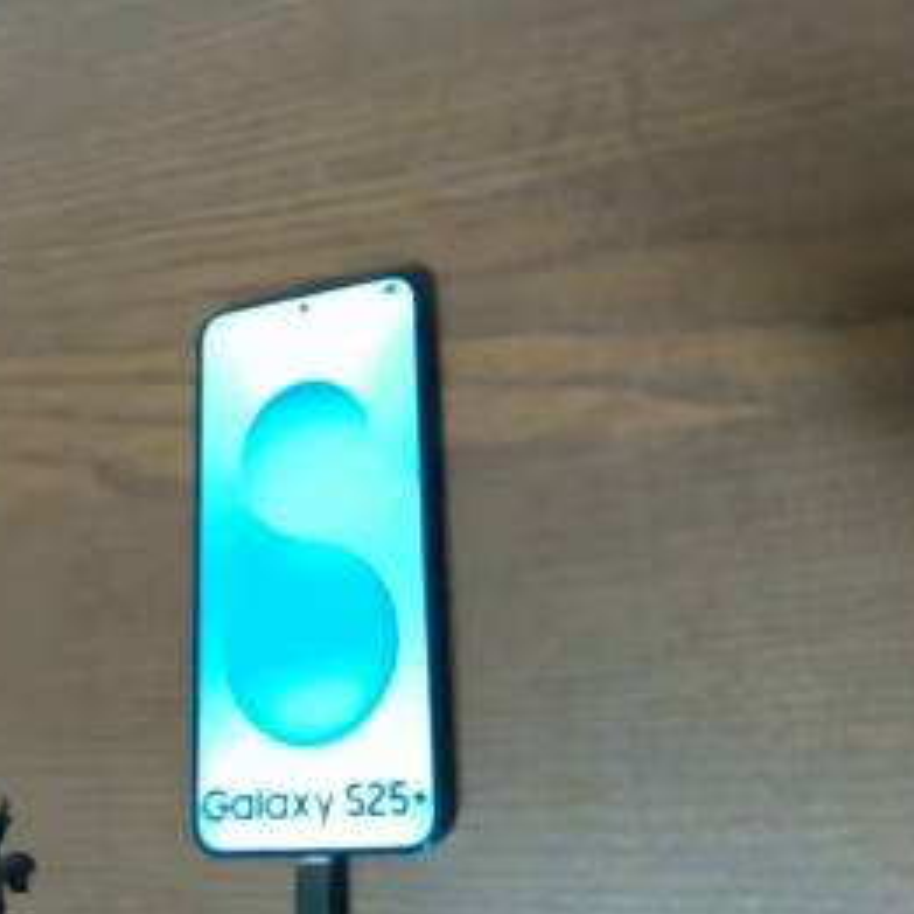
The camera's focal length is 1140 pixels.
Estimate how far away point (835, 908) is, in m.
0.258
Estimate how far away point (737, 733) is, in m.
0.274
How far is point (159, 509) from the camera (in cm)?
34.8
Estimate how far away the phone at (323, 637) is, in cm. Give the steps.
Real span ~ 15.7 cm
Edge pixels: (323, 288), (323, 852)
Apparent span = 852 - 288 = 564 px
Depth = focal length * real span / apparent span = 1140 * 15.7 / 564 = 31.7 cm
